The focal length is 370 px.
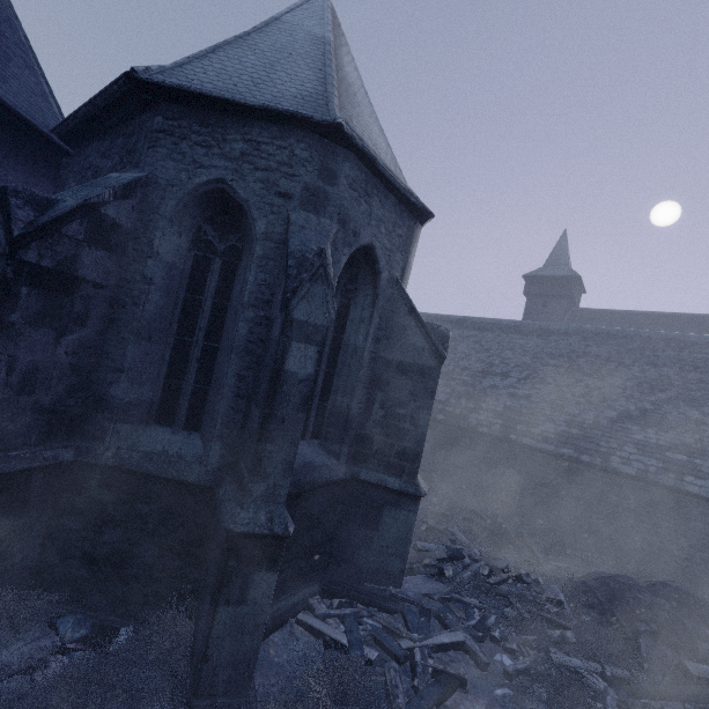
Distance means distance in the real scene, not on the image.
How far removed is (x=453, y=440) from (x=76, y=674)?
14304mm

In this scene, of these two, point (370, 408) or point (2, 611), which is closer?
point (2, 611)

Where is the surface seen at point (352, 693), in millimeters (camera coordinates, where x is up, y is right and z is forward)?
(-4270, -29, 4651)

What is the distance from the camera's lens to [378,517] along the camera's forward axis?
22.5 feet

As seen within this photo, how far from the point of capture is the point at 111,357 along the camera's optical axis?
5.06m

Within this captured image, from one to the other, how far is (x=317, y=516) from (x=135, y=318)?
421 centimetres

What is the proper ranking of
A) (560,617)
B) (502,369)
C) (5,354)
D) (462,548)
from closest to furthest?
(5,354)
(560,617)
(462,548)
(502,369)

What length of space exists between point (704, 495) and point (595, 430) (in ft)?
11.4

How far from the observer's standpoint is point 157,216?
16.8 feet

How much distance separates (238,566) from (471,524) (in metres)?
9.10

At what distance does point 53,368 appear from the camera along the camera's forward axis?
4.51 metres

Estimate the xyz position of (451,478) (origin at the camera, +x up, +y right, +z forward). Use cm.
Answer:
(-536, 420, 1603)

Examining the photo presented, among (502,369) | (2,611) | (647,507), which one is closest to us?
(2,611)

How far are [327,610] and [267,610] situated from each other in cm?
250

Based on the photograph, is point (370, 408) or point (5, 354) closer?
point (5, 354)

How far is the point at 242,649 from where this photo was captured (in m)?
4.12

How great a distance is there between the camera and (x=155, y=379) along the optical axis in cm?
538

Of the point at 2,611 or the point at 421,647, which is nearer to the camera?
the point at 2,611

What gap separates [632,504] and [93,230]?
15924mm

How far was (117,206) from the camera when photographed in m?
4.84

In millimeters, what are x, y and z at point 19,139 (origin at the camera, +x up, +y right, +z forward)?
(3996, -6237, 6805)

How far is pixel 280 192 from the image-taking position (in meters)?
5.16

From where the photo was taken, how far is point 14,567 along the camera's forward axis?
4.48 meters
